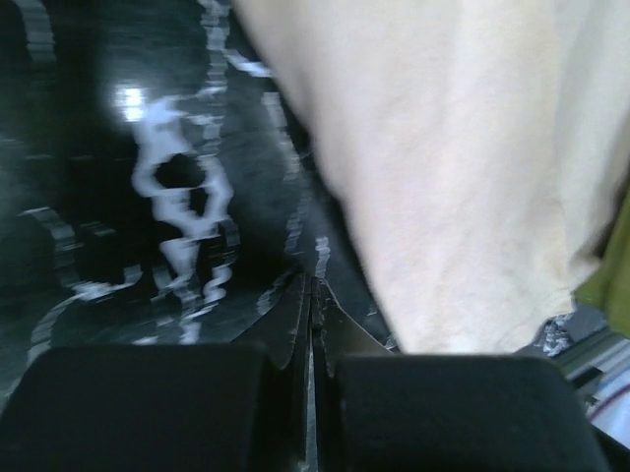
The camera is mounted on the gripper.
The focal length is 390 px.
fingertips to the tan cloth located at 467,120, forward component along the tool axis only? 6.5 centimeters
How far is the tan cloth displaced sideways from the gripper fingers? 6.7 centimeters right
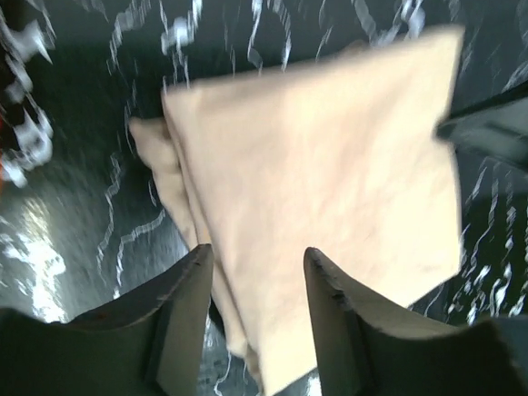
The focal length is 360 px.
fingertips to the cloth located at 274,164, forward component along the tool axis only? 9.2 centimeters
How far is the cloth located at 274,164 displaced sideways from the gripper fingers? 0.9 centimeters right
